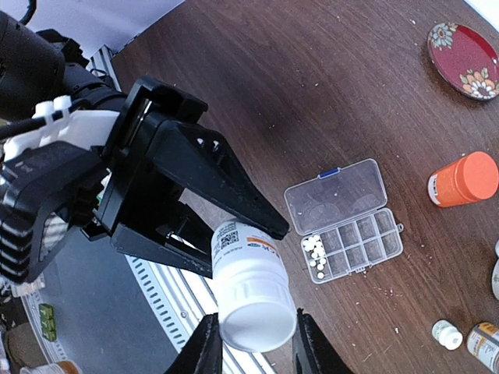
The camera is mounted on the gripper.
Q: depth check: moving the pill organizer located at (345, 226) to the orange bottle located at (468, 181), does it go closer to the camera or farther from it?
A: closer
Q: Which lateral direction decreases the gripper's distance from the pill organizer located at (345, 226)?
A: right
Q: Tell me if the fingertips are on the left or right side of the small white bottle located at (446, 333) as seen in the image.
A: left
